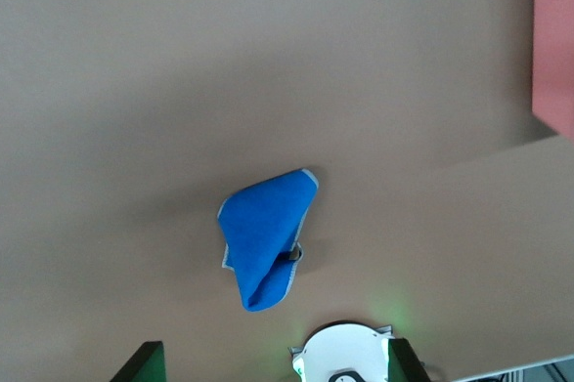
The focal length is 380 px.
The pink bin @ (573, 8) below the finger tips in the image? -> no
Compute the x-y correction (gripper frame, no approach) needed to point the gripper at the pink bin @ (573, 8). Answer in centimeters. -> right: 26.5 cm, up: 22.3 cm
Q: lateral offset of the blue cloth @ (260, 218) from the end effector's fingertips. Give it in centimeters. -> left: 4.1 cm
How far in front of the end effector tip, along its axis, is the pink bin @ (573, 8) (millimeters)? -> about 212 mm
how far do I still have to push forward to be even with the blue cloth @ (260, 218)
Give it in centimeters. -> about 32.8 cm
